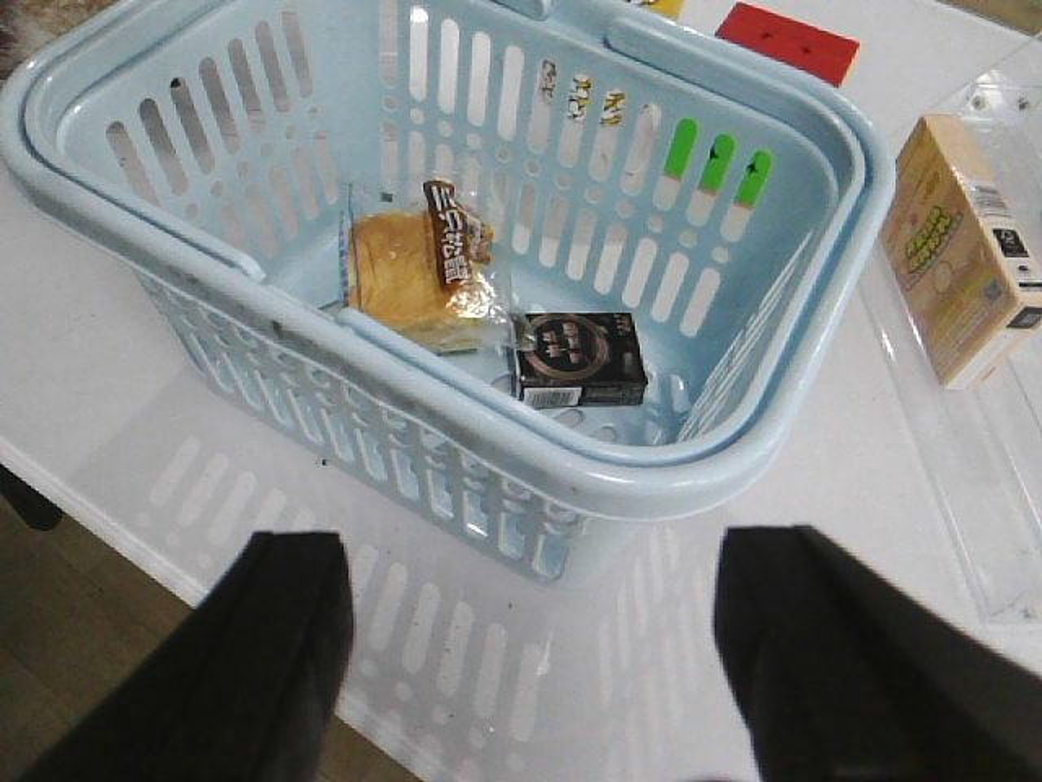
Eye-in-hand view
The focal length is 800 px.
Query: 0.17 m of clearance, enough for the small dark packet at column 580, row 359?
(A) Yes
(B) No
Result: A
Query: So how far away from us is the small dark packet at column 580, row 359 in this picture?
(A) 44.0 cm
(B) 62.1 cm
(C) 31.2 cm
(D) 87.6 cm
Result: A
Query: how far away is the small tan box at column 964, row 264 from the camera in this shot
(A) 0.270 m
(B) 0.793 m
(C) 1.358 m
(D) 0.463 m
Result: D
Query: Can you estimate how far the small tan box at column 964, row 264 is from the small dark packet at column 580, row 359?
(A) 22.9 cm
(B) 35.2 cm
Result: A
